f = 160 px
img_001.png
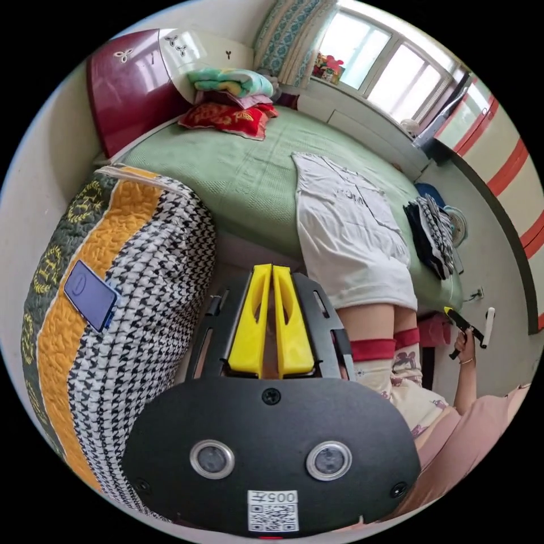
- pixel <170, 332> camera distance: 381 millimetres
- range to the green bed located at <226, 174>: 407 millimetres
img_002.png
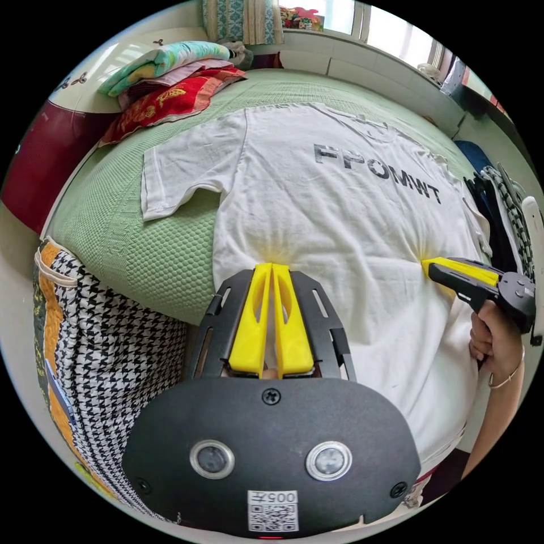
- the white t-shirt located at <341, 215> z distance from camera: 176 millimetres
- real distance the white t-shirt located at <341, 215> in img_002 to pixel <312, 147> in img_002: 132 millimetres
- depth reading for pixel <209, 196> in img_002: 183 millimetres
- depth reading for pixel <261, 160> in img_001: 493 millimetres
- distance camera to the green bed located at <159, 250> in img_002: 169 millimetres
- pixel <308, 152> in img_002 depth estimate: 195 millimetres
